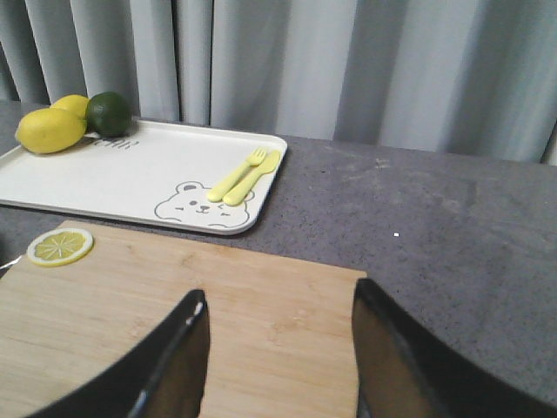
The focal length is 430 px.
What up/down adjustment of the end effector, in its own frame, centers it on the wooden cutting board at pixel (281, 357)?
down: 157 mm

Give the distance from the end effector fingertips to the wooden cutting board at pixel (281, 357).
approx 229 mm

